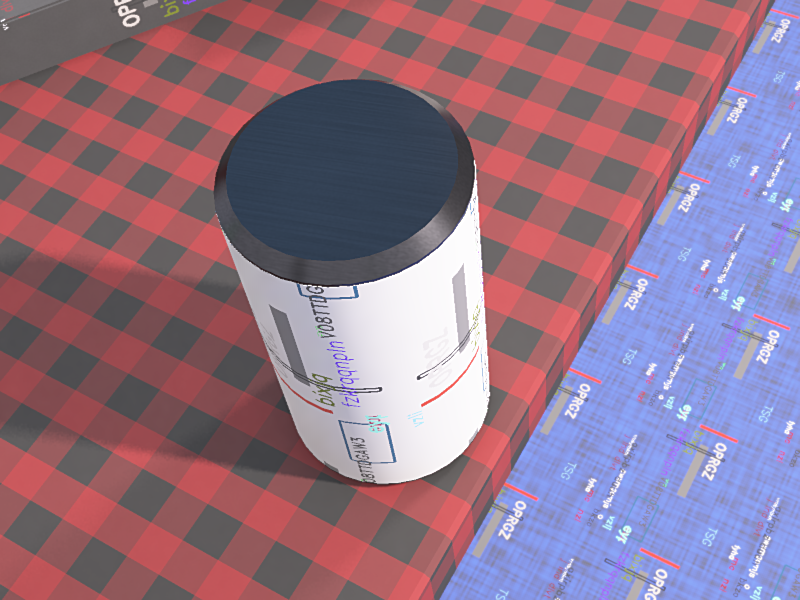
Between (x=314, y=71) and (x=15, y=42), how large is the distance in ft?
0.406

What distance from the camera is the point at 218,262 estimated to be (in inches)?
16.68

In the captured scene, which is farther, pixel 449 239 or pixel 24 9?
pixel 24 9

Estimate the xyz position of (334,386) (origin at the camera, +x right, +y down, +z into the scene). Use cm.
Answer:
(-1.8, 2.4, 31.2)

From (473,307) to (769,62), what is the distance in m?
1.308

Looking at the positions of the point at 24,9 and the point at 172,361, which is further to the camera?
the point at 24,9

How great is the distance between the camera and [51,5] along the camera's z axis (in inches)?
18.38

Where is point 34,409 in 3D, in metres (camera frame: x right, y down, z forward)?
(-0.126, 0.038, 0.396)

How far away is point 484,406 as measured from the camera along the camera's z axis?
1.206ft

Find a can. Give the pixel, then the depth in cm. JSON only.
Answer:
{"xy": [363, 272], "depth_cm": 26.9}

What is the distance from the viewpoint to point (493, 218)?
16.64 inches

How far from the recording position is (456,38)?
47.5cm

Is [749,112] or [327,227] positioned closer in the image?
[327,227]

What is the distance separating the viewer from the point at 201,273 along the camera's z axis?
1.383 ft

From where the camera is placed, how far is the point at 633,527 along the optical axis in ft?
3.838

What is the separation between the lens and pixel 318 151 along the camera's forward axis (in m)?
0.287

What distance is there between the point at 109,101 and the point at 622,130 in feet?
0.686
